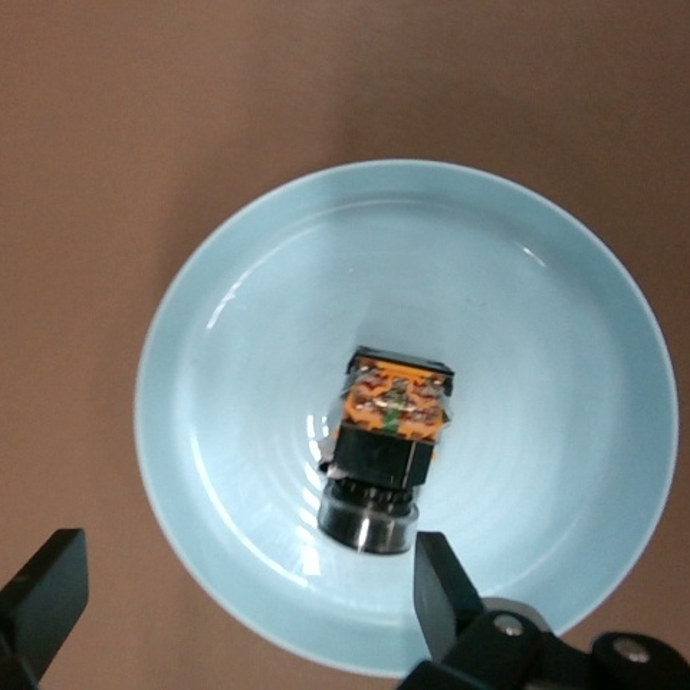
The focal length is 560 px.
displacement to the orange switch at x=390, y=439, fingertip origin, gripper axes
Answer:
right: 44mm, then up: 33mm, then forward: 18mm
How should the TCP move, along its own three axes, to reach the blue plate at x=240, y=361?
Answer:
left: 7mm, then up: 54mm, then forward: 50mm
